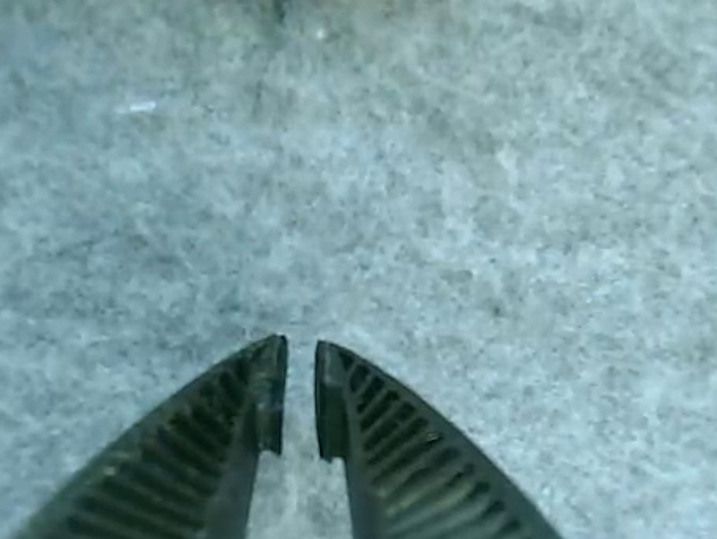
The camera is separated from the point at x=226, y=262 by 134 millimeters.
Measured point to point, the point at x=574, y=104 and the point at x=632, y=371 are 54 millimeters apart.
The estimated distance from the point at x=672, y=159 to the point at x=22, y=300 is 129 millimeters.
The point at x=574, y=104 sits 143 millimeters from the camera.
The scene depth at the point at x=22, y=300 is 130 millimeters.
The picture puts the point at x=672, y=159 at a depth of 144 millimeters.
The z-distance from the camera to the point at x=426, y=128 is 139 millimeters.
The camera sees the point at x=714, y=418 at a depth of 143 millimeters.
